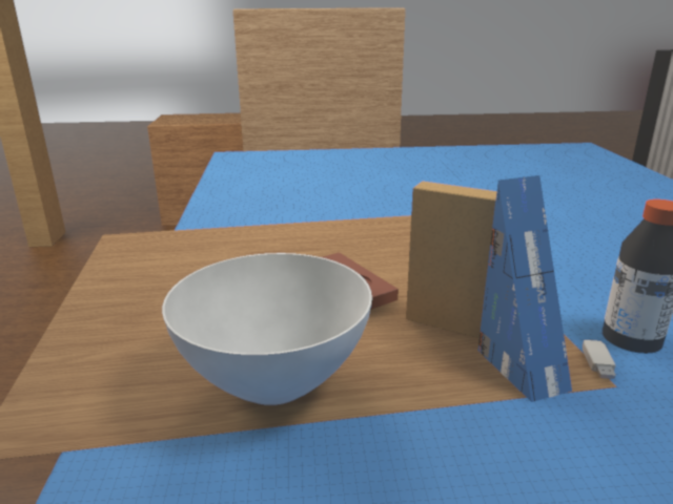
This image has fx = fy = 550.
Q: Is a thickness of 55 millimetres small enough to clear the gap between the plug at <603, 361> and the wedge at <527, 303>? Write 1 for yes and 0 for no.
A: 0
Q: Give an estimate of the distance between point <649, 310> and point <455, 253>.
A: About 173 millimetres.
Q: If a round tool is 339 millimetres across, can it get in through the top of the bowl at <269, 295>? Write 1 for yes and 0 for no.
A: 0
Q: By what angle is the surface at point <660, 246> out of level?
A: About 63°.
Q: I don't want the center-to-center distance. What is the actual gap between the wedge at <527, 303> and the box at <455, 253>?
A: About 5 millimetres.
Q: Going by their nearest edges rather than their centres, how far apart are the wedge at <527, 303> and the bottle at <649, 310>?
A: About 83 millimetres.
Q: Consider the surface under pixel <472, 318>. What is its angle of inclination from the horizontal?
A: About 90°.
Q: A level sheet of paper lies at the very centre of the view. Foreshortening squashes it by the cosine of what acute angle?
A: About 66°.
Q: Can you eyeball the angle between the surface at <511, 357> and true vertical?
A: About 0°.
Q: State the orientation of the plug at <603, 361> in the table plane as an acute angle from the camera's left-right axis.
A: About 82°.
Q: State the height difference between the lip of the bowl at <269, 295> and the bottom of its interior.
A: About 77 millimetres.
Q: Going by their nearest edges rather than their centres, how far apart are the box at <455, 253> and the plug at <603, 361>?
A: About 73 millimetres.
